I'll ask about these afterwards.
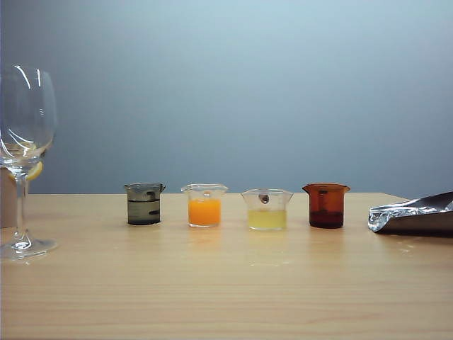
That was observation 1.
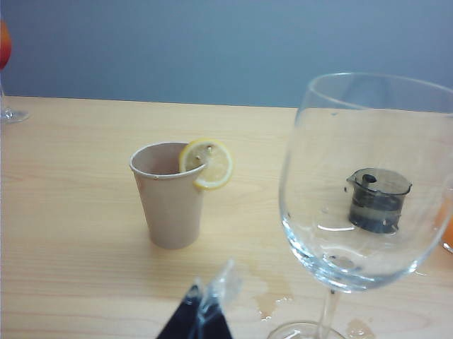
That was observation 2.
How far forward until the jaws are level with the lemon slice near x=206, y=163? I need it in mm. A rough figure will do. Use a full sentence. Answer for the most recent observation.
Along the gripper's pointing direction, the lemon slice near x=206, y=163 lies ahead of the fingertips by 198 mm.
